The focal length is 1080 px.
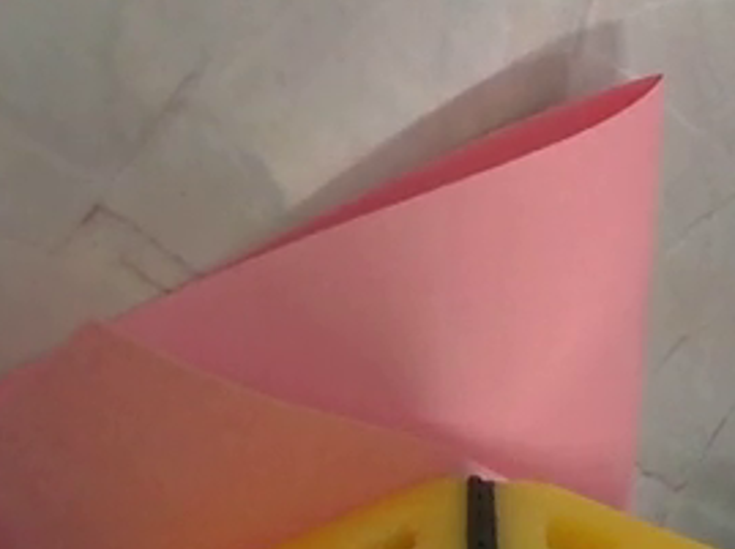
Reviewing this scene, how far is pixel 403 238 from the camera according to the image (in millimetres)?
87

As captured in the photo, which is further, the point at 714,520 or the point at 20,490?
the point at 714,520

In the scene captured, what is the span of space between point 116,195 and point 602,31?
0.058m

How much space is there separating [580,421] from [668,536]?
0.032 meters

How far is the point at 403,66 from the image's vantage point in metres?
0.086

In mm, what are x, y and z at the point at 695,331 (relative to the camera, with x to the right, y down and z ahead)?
(46, 8, 148)

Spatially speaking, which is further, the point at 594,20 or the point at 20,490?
the point at 594,20

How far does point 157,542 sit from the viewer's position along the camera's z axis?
76 mm

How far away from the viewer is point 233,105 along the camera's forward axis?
7.4cm

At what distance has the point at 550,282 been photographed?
3.92 inches

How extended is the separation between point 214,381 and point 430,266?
22 mm

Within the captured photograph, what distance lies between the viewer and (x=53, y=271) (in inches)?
2.68

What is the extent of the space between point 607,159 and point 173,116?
0.154ft

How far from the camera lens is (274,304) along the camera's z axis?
0.264 feet

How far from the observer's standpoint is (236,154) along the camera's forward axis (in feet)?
0.249

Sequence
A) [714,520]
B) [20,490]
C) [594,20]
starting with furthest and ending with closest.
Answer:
1. [714,520]
2. [594,20]
3. [20,490]

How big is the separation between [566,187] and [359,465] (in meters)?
0.032

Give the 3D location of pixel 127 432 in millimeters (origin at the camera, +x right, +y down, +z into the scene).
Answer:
(-15, 10, 72)

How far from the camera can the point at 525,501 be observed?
0.085 metres

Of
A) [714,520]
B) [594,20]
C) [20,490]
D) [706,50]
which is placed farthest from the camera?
[714,520]

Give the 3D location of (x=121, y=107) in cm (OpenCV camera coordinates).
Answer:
(-1.5, -1.0, 6.8)

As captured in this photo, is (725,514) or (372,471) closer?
(372,471)

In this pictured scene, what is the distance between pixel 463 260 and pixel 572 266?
1.5cm
